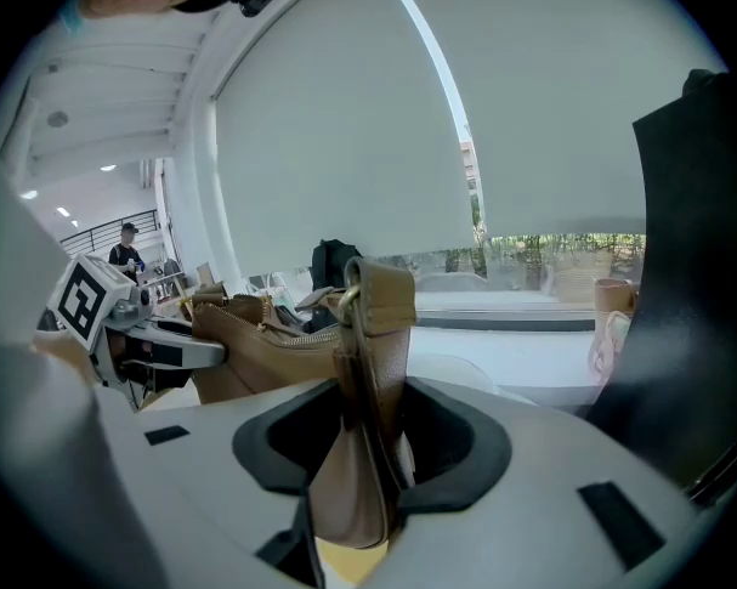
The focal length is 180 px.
### How far apart are the spot at pixel (213, 250) and the spot at pixel (345, 351) in real space, point to point?
It comes to 1773 mm.

### How far apart are the spot at pixel (460, 337) and the spot at pixel (380, 244) in real space, point to point?
It comes to 518 mm.

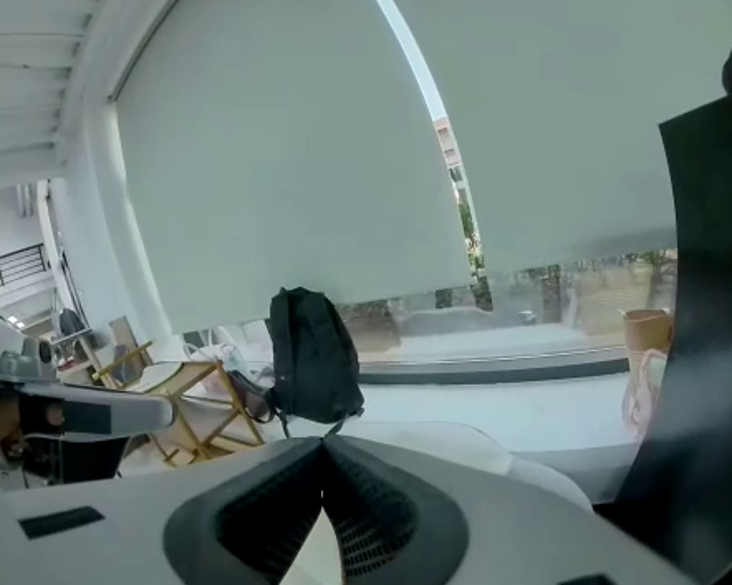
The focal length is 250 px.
### How far apart are the spot at pixel (489, 251) and the spot at pixel (398, 123) in real space, point to point?
It comes to 435 mm.

### How far apart are the spot at pixel (224, 292) and the spot at pixel (474, 357) in real space, point to point?
It comes to 1122 mm.

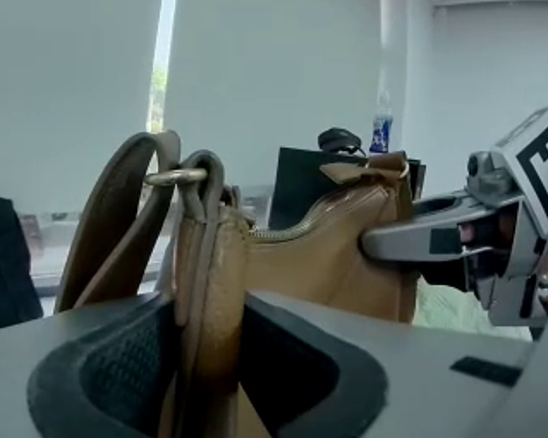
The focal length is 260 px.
### How far apart are the spot at pixel (291, 97) and the spot at pixel (325, 19) in real space, point to point?
It comes to 593 mm.

### How far apart are the spot at pixel (227, 322) and the spot at pixel (229, 181) in real space, point to point?
It comes to 1041 mm.

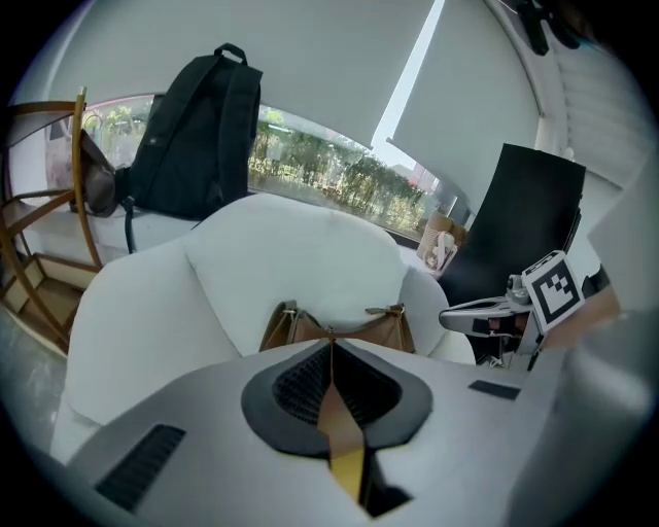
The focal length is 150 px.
### How far apart are the spot at pixel (388, 332) and the spot at pixel (257, 324) in real space, point to point?
It comes to 238 mm.

### How far apart are the spot at pixel (208, 343) and the spot at pixel (281, 275) in real space, point to point?
It comes to 145 mm.

